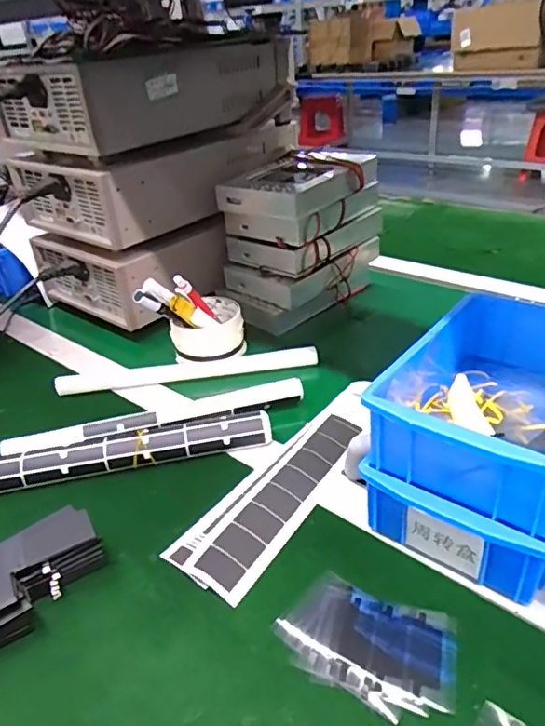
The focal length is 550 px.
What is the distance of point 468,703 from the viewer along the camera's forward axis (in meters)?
0.32

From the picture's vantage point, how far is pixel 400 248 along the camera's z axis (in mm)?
1013

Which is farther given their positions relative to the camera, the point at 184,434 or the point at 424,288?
the point at 424,288

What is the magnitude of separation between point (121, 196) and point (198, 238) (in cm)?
12.5

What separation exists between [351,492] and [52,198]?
52.3cm

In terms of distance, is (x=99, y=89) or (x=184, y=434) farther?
(x=99, y=89)

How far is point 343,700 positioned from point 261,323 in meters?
0.47

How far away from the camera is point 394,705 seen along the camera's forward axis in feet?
1.04

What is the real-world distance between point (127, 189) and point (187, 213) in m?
0.11

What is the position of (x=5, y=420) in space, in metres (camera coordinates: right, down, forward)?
(-0.287, 0.061, 0.590)

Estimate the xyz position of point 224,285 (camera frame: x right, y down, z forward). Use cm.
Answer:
(-6.6, -10.8, 76.2)

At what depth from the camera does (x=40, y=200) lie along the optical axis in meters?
0.71

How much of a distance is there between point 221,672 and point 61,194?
580 mm

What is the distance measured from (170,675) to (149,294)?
0.37 m

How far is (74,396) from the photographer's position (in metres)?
0.61

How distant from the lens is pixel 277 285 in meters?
0.70

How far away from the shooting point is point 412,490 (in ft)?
1.22

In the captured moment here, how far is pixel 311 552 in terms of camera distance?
412mm

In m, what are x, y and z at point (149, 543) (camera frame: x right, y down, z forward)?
(-0.096, 0.141, 0.429)

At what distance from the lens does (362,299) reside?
0.81 meters

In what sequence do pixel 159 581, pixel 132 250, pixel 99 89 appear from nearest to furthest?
pixel 159 581, pixel 99 89, pixel 132 250

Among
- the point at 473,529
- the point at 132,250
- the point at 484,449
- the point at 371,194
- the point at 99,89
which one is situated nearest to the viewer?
the point at 484,449
